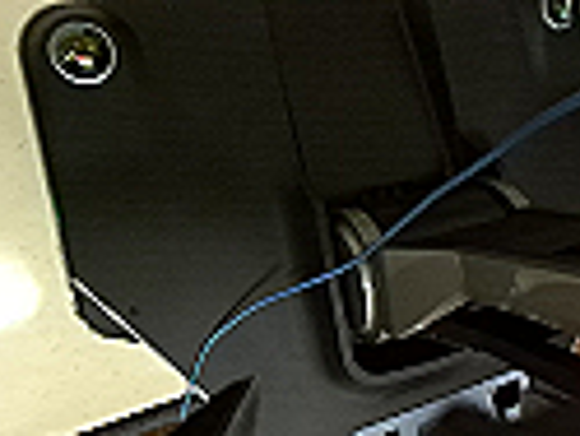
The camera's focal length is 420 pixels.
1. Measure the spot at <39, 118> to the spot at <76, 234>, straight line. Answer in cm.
10.5 cm
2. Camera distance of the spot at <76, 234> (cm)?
38.7 cm
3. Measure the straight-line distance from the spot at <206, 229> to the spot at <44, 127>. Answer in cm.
16.4 cm
